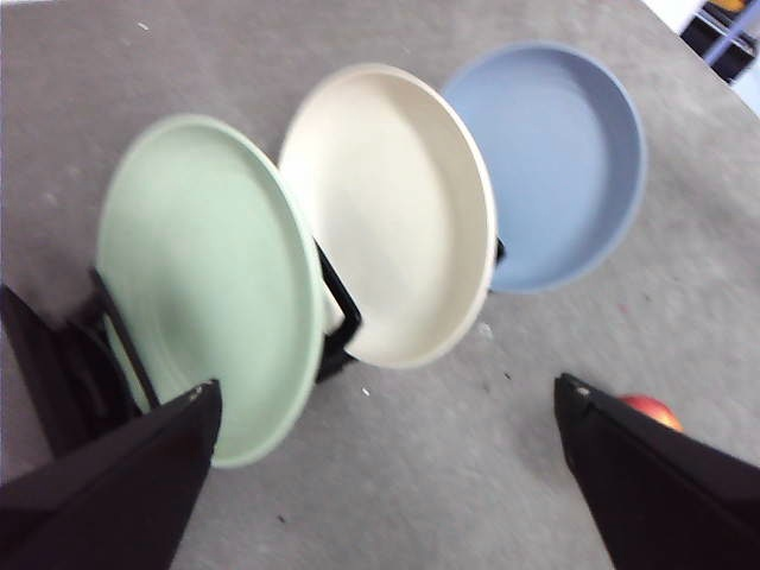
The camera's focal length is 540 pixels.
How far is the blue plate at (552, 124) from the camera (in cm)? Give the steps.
Real size ≈ 18.9 cm
Opposite edges: (526, 44), (583, 272)
Size in the image = √((583 - 526)² + (272 - 44)²) = 235 px
Depth = focal length · real size / size in the image = 540 · 18.9 / 235 = 43.4 cm
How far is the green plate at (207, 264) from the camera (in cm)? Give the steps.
Real size ≈ 20.5 cm
Opposite edges: (147, 131), (288, 431)
Size in the image = √((288 - 147)² + (431 - 131)²) = 331 px
Depth = focal length · real size / size in the image = 540 · 20.5 / 331 = 33.4 cm
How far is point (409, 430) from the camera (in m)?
0.421
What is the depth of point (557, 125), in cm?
44.5
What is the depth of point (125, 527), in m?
0.092
